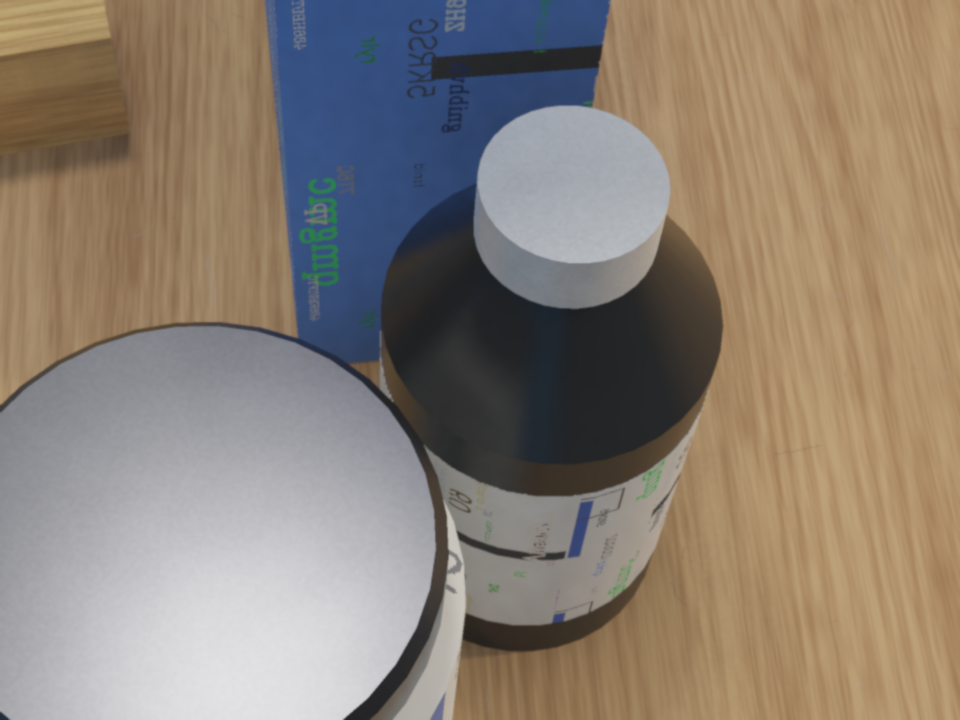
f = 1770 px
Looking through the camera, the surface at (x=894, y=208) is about 429 mm away.
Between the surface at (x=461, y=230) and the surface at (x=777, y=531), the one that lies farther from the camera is the surface at (x=777, y=531).
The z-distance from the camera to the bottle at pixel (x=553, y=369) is 285 mm.
